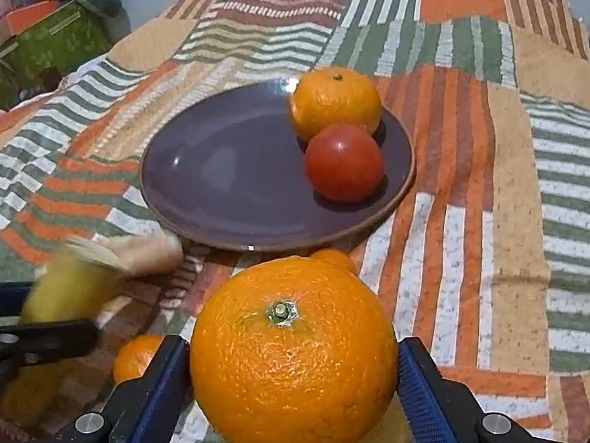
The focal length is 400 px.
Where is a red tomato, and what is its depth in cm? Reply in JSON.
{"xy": [342, 156], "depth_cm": 22.7}
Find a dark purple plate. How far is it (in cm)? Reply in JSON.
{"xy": [223, 179], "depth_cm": 27.8}
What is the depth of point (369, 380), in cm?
9.5
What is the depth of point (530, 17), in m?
0.37
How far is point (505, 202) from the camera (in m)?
0.23
